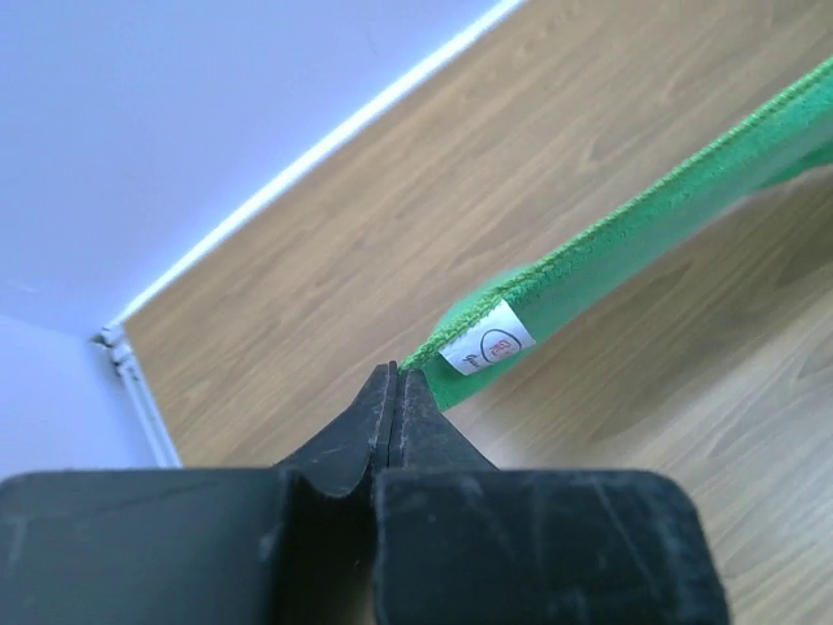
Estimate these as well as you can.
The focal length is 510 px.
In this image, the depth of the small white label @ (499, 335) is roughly 15.6 centimetres.
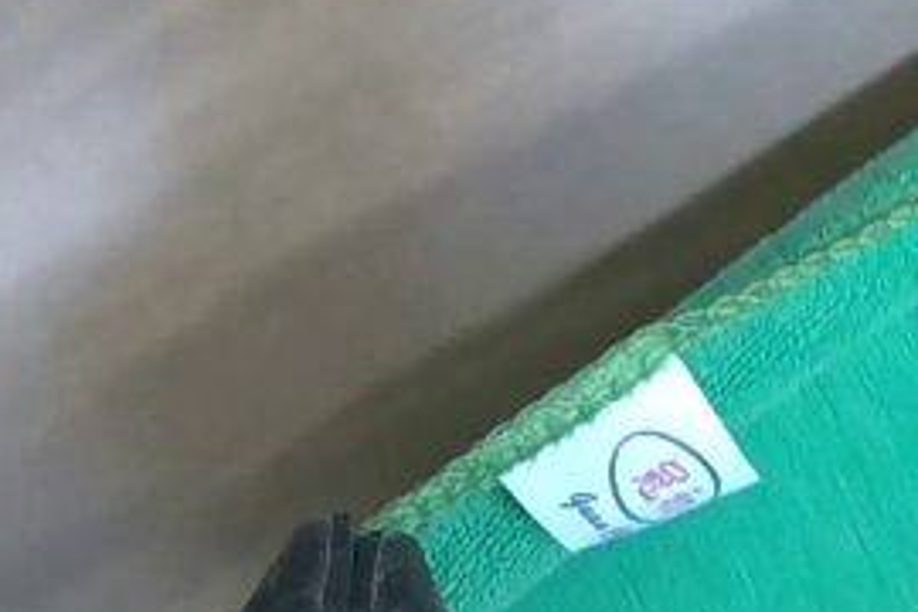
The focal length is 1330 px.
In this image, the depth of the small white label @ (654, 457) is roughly 15.5 centimetres.
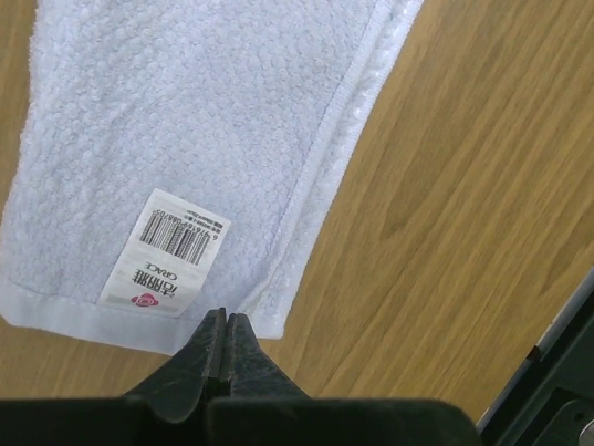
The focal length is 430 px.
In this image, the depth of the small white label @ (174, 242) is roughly 17.3 centimetres.
